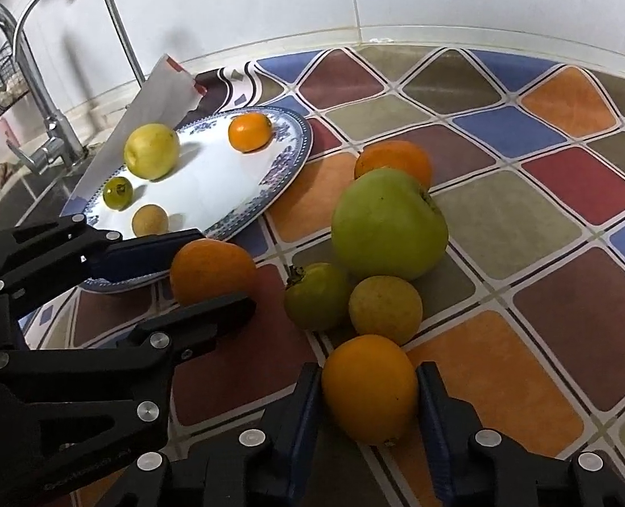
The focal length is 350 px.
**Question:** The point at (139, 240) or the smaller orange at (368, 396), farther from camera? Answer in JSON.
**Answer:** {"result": "point at (139, 240)"}

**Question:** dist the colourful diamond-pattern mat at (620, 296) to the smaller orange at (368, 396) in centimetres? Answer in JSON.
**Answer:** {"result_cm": 13.0}

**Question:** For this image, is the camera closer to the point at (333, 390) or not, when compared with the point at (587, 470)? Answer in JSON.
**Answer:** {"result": false}

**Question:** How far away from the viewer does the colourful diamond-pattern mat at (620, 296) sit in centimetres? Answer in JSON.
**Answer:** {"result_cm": 11.6}

